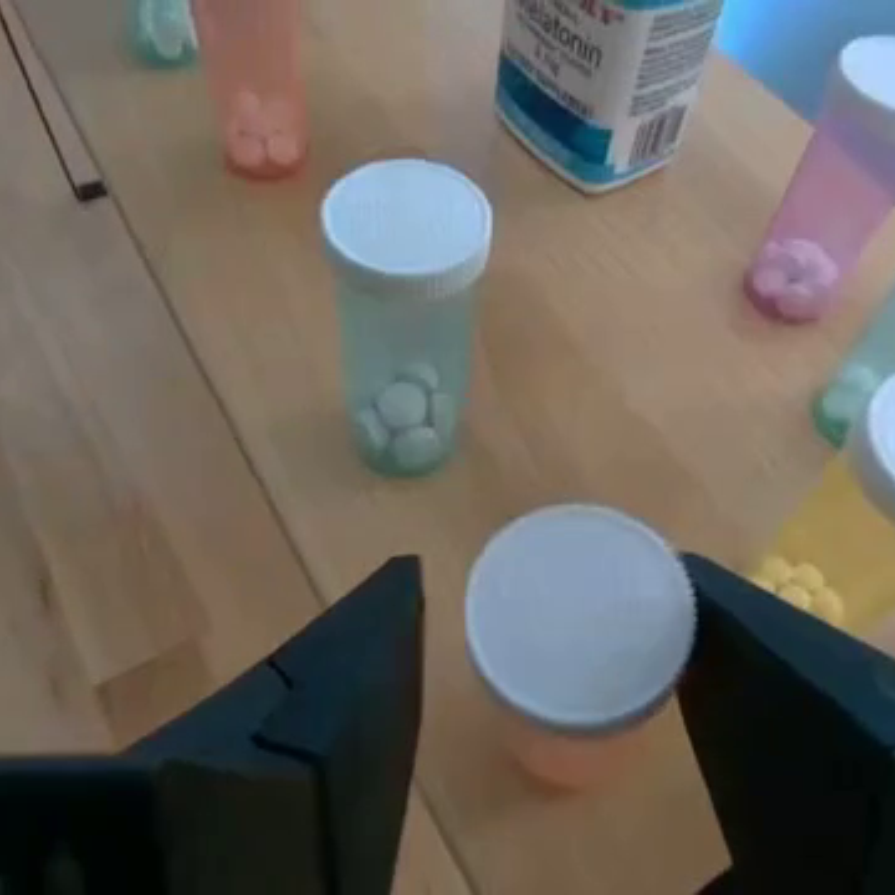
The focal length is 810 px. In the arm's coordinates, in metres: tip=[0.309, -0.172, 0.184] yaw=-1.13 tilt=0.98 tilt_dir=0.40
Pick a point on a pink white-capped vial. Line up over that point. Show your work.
Pink white-capped vial: at (578, 632)
Going straight down, the gripper lands at: (557, 584)
Gap right in the image: about -0.001 m
Gap up in the image: about -0.014 m
Image right, in the arm's axes = (cos(yaw), sin(yaw)) = (cos(-1.13), sin(-1.13)) = (0.427, -0.904)
Image up, in the arm's axes = (-sin(yaw), cos(yaw)) = (0.904, 0.427)
Move = gap right * image right + gap up * image up = -0.001 * (0.427, -0.904) + (-0.014) * (0.904, 0.427) = (-0.013, -0.005) m
New position = tip + move = (0.309, -0.172) + (-0.013, -0.005) = (0.296, -0.177) m
Length of the move = sqrt((-0.013)^2 + (-0.005)^2) = 0.014 m
Already lined up (within 0.02 m)? 0.014 < 0.02, so yes
